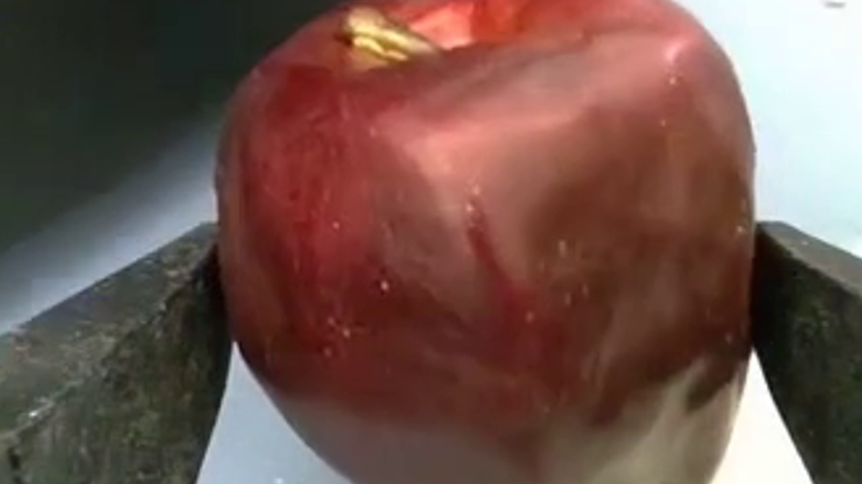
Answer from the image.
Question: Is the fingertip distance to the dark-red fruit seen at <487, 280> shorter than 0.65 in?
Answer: Nope

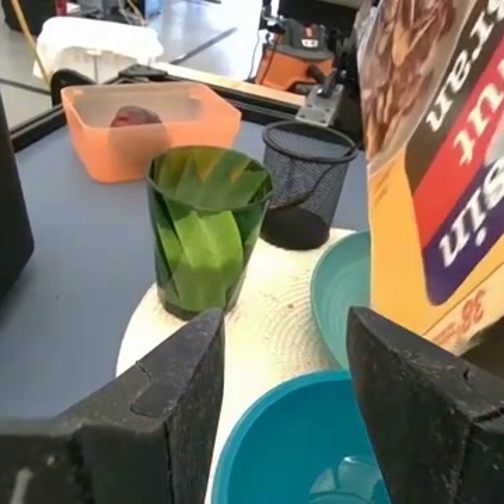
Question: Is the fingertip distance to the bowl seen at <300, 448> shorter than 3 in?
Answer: Nope

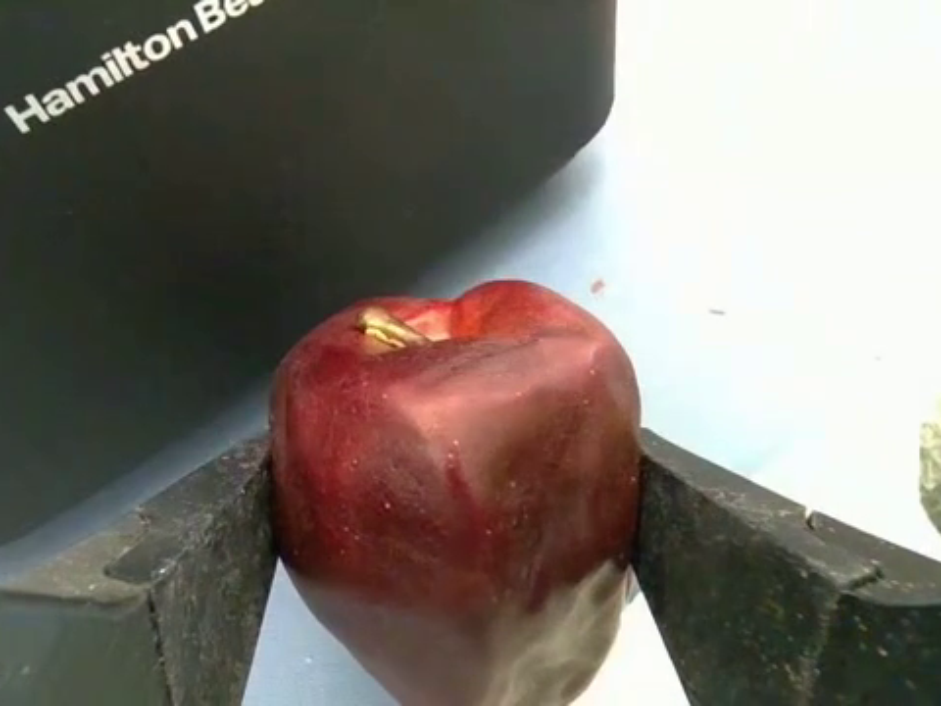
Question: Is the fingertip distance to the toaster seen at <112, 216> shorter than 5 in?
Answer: Yep

